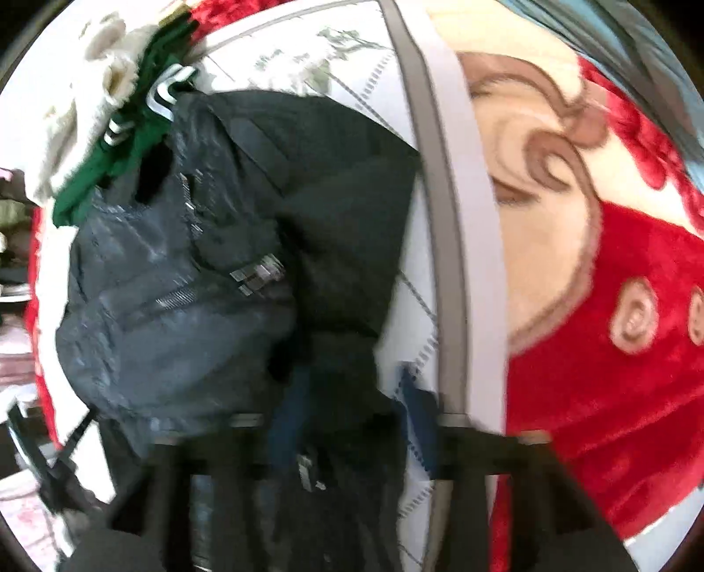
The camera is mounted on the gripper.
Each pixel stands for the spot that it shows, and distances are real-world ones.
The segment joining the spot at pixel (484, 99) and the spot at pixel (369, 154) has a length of 9 cm.
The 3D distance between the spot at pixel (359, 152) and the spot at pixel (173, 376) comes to 15 cm.
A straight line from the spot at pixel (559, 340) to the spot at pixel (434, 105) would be 15 cm long.
